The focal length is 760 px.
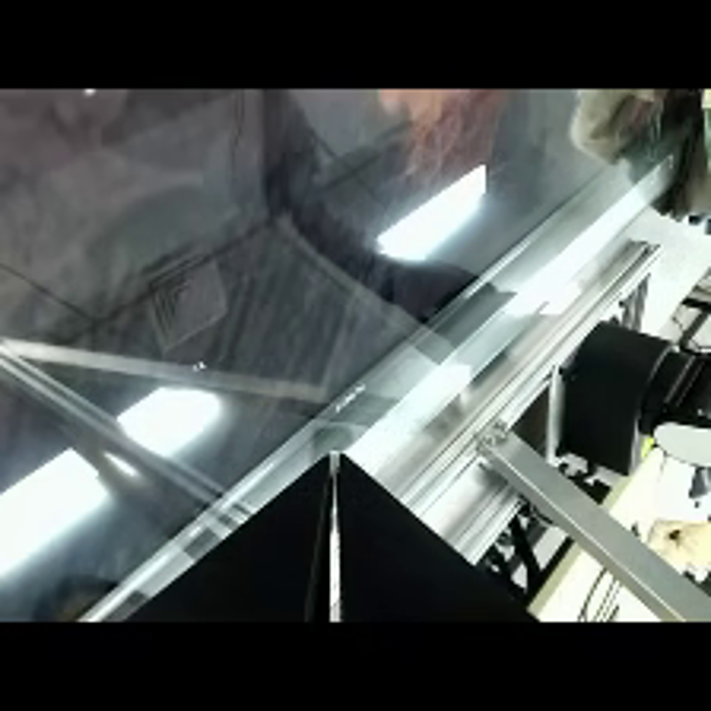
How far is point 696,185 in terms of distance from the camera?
2.733 feet

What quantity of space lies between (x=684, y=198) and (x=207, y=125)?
69.1 cm

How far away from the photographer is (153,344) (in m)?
0.354

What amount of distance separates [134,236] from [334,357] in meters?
0.181

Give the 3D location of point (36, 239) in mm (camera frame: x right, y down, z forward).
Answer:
(-111, -48, 287)

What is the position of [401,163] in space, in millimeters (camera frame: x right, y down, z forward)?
(41, -120, 447)

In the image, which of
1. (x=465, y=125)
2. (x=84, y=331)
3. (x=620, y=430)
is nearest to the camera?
(x=84, y=331)

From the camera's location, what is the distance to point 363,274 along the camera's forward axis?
463 millimetres

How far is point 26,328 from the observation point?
300 mm

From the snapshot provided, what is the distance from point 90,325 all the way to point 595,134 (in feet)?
1.619

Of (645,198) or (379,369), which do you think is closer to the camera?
(379,369)

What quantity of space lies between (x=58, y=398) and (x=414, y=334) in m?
0.280

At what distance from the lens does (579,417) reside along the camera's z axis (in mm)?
739

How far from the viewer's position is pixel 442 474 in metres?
0.599

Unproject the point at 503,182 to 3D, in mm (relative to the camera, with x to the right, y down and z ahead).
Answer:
(125, -135, 554)

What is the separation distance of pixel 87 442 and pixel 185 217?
112mm

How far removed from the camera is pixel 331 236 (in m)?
0.424

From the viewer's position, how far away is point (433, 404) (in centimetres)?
57.4

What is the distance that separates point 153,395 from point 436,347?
0.254m

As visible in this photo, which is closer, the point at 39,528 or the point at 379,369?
the point at 39,528

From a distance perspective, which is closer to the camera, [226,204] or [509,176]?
[226,204]

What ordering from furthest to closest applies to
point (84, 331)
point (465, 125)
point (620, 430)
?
point (620, 430)
point (465, 125)
point (84, 331)

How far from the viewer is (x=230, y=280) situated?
0.375 m
